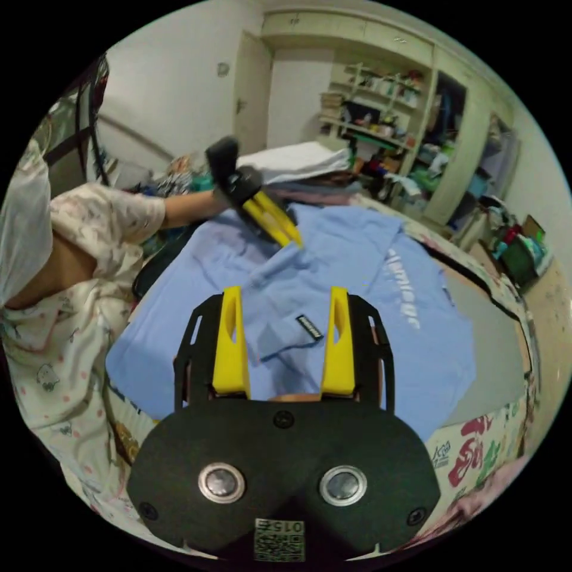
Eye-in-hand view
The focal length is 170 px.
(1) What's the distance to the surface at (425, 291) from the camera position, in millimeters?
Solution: 514 mm
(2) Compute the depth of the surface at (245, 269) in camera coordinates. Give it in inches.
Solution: 18.8 in
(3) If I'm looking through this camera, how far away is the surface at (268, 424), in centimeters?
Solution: 7.5 cm
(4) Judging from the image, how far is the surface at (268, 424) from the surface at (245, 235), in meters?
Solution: 0.576 m
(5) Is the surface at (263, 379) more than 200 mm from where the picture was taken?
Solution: yes
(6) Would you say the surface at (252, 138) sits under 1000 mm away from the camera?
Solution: no
